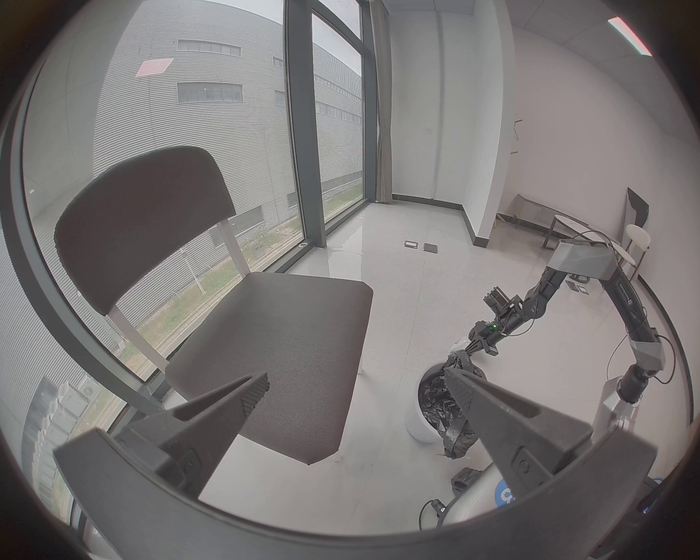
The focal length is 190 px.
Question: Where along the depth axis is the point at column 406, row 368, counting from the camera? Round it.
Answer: 0.72 meters

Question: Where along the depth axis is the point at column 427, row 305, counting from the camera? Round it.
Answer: 1.00 meters

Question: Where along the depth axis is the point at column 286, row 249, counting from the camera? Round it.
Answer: 1.35 meters

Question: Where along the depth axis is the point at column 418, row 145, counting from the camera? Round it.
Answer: 2.16 meters

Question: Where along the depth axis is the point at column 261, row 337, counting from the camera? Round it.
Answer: 0.33 meters

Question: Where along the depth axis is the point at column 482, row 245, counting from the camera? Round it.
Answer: 1.54 meters

